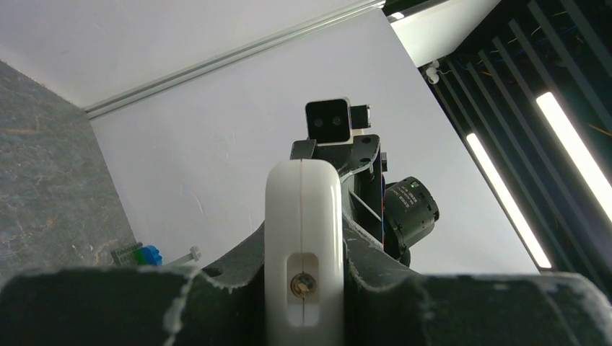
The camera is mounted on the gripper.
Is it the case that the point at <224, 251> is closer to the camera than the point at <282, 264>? No
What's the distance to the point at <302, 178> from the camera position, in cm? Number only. 7.7
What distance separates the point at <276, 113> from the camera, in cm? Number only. 90.8
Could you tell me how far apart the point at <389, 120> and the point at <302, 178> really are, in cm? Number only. 89.8
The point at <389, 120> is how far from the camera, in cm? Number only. 92.7
